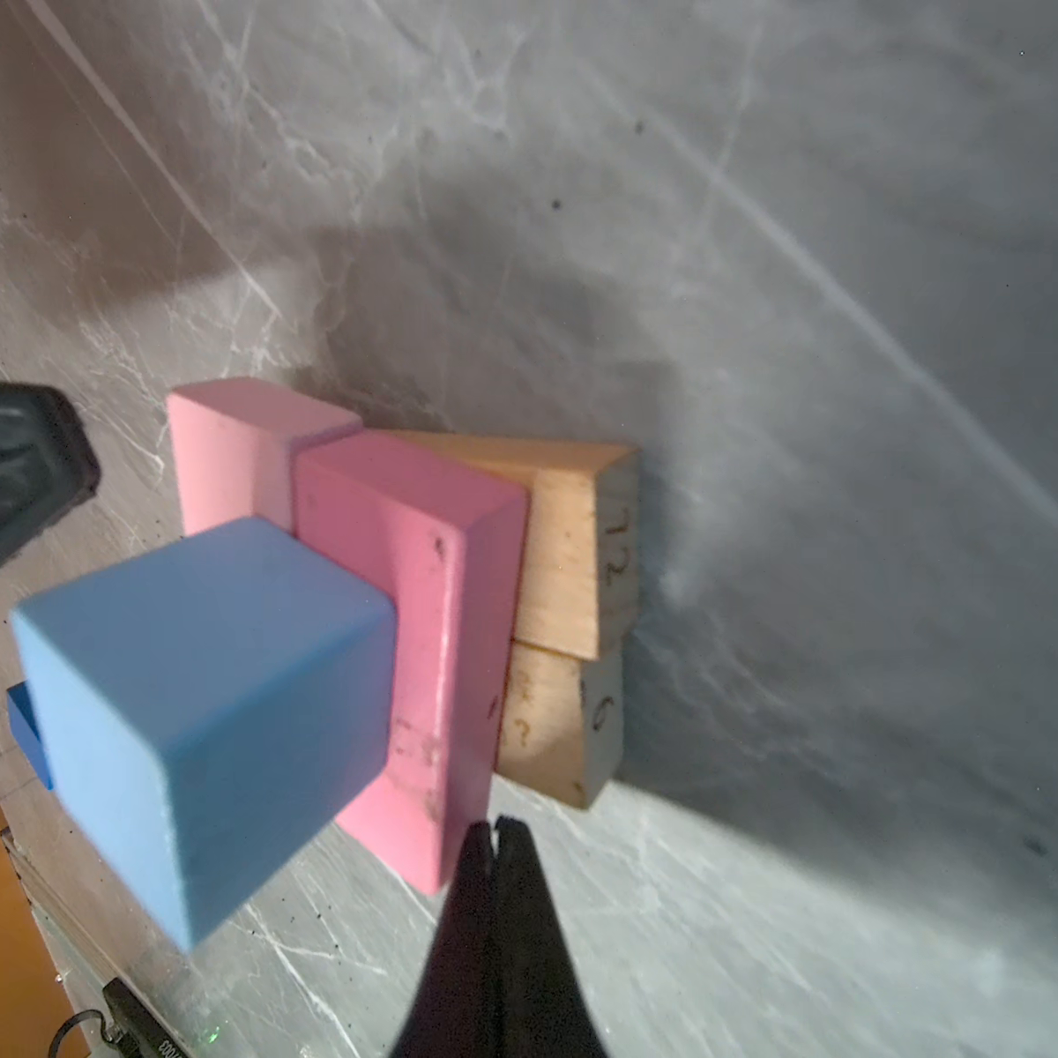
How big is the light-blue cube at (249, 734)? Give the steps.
True span ~ 3.9 cm
Edges: (107, 568), (326, 825)
Apparent span = sqrt((326 - 107)**2 + (825 - 568)**2) = 338 px
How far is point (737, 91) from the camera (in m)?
0.064
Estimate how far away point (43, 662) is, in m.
0.062
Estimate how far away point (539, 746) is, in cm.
8.6
